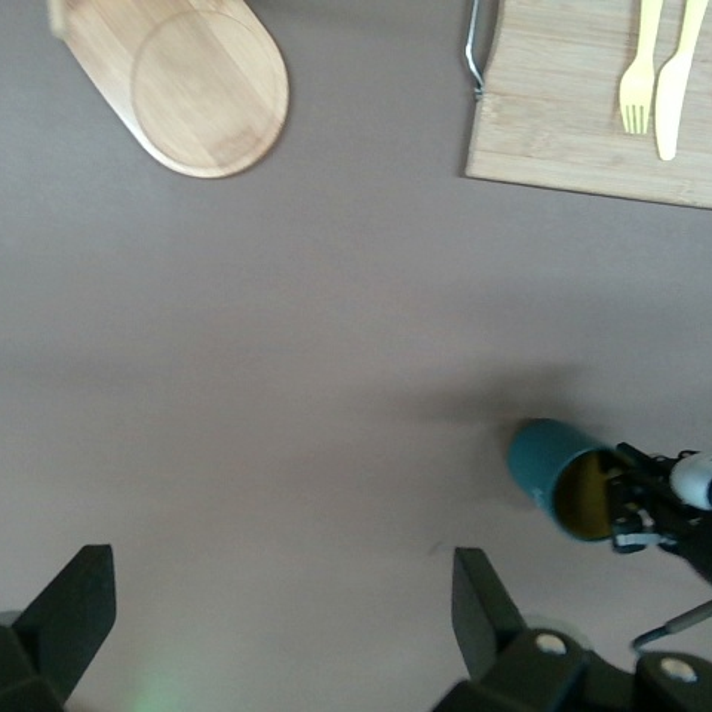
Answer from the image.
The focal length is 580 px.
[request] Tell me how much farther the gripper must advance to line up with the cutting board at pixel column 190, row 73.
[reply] 330 mm
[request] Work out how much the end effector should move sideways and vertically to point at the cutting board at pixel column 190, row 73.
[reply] Left: 96 mm, up: 272 mm
